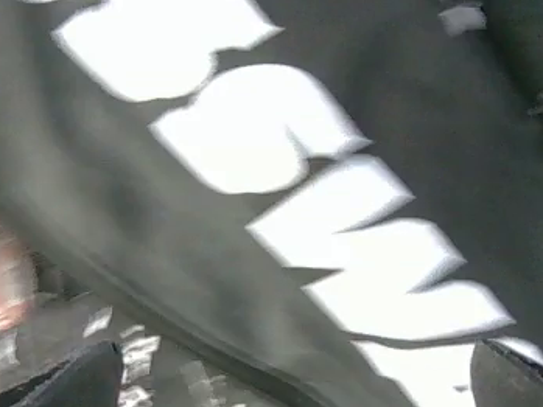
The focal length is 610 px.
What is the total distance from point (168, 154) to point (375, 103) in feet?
0.22

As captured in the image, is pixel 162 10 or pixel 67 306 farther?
pixel 67 306

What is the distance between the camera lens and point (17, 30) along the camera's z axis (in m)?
0.20

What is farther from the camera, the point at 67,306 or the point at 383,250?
the point at 67,306

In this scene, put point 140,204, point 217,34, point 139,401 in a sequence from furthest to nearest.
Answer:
1. point 139,401
2. point 140,204
3. point 217,34

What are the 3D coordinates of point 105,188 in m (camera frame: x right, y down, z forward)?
(-0.056, -0.004, 0.211)

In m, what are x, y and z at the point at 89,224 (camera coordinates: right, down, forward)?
(-0.063, 0.008, 0.217)

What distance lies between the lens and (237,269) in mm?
211

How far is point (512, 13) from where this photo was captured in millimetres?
247

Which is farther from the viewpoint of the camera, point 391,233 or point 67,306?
point 67,306

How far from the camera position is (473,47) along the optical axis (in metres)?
0.22

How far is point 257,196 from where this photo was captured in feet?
0.65

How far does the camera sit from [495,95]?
215 mm

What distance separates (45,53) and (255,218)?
0.08 meters

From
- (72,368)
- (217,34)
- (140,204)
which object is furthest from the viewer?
(140,204)

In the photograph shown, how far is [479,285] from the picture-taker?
0.631 feet

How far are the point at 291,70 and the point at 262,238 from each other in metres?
0.05

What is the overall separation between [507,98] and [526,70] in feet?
0.11

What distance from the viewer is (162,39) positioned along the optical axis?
0.623 feet

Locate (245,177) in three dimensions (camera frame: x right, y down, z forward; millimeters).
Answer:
(-8, -8, 198)

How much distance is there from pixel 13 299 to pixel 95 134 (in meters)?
0.24

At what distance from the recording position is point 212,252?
211 mm

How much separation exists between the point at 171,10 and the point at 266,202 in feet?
0.21
